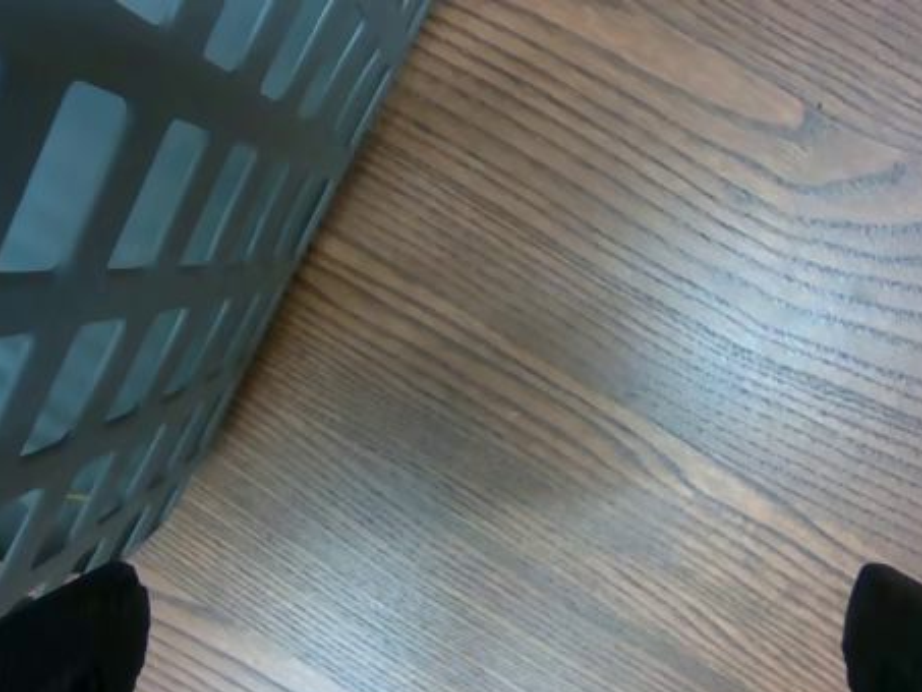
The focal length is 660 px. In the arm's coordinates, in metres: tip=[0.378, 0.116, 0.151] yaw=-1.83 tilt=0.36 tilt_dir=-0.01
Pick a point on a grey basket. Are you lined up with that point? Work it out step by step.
Grey basket: at (7, 155)
Where the gripper would land: (524, 412)
Error right in the image ≈ -0.053 m
Error up in the image ≈ 0.059 m
Image right, in the arm's axes = (cos(yaw), sin(yaw)) = (cos(-1.83), sin(-1.83)) = (-0.256, -0.967)
Image up, in the arm's axes = (-sin(yaw), cos(yaw)) = (0.967, -0.256)
Move = error right × image right + error up × image up = -0.053 × (-0.256, -0.967) + 0.059 × (0.967, -0.256) = (0.071, 0.036) m
New position = tip + move = (0.378, 0.116) + (0.071, 0.036) = (0.449, 0.152) m
Distance to move = √(0.071² + 0.036²) = 0.080 m
Lined up (within 0.02 m)? 0.080 ≥ 0.02, so no
